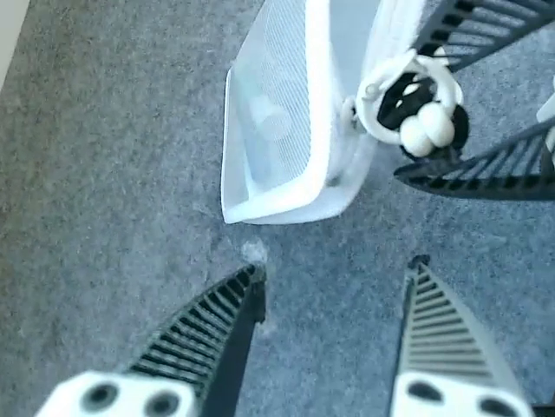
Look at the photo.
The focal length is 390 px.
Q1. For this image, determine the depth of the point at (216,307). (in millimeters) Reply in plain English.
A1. Measured from the camera, the point at (216,307) is 106 millimeters away.

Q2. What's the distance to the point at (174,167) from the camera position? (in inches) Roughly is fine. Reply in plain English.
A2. Seen from the camera, the point at (174,167) lies at a depth of 14 inches.

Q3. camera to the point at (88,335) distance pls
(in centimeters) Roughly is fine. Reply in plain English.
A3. The point at (88,335) sits 36 centimeters from the camera.

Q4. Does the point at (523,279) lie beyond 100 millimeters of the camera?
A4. yes

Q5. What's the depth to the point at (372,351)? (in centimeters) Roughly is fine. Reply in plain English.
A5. The point at (372,351) appears at a camera distance of 27 centimeters.

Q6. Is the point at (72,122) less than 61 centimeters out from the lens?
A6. yes

